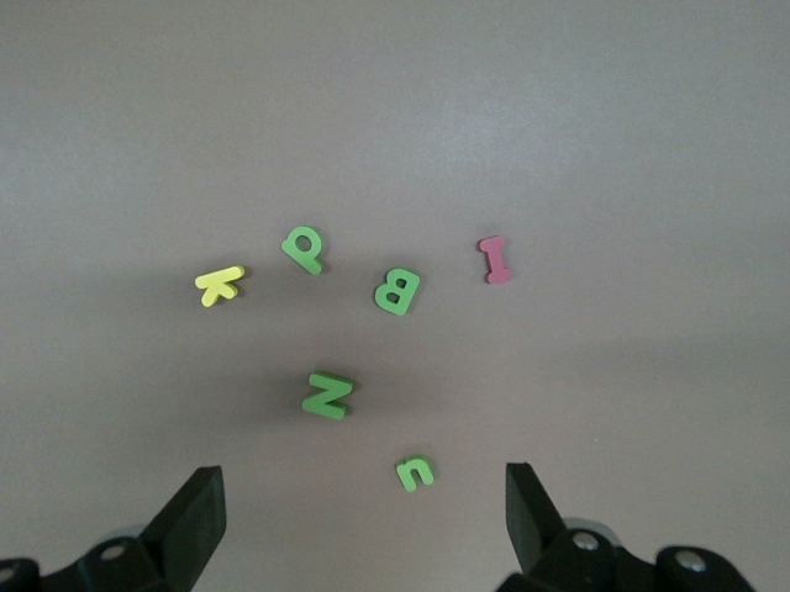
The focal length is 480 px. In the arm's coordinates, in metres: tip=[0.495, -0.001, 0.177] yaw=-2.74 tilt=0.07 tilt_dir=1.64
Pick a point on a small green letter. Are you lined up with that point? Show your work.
Small green letter: at (305, 258)
Going straight down, the gripper lands at: (385, 335)
Error right in the image ≈ -0.054 m
Error up in the image ≈ 0.058 m
Image right, in the arm's axes = (cos(yaw), sin(yaw)) = (cos(-2.74), sin(-2.74)) = (-0.920, -0.391)
Image up, in the arm's axes = (-sin(yaw), cos(yaw)) = (0.391, -0.920)
Move = error right · image right + error up · image up = -0.054 · (-0.920, -0.391) + 0.058 · (0.391, -0.920) = (0.072, -0.032) m
Target = tip + move = (0.495, -0.001) + (0.072, -0.032) = (0.567, -0.033) m
Distance to move = √(0.072² + (-0.032)²) = 0.079 m
Lined up (within 0.02 m)? 0.079 ≥ 0.02, so no
